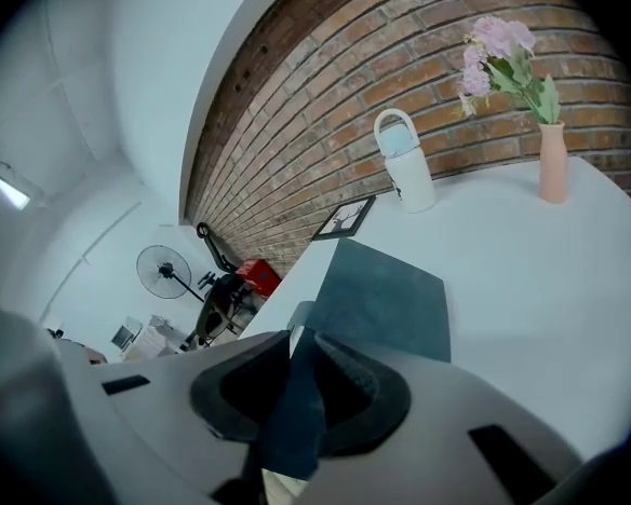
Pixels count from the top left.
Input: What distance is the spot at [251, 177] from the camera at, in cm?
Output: The camera is 78.3 cm from the spot at [251, 177].
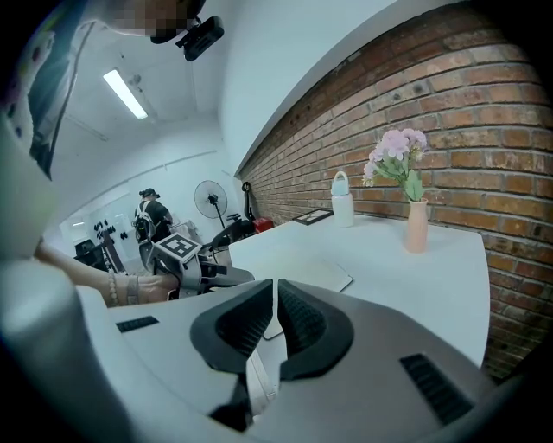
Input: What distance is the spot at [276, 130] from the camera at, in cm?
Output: The camera is 99.5 cm from the spot at [276, 130].
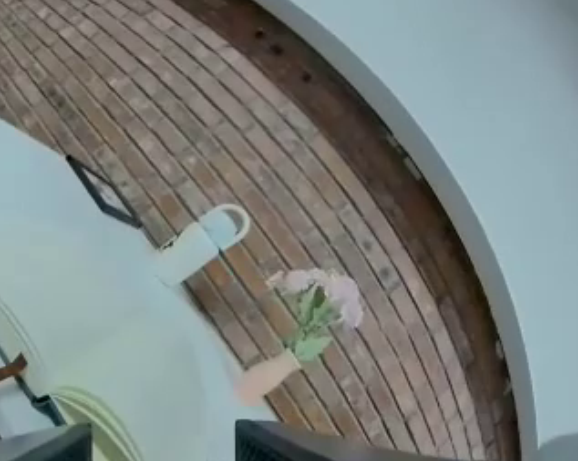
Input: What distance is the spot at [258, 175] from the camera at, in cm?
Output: The camera is 73.8 cm from the spot at [258, 175].
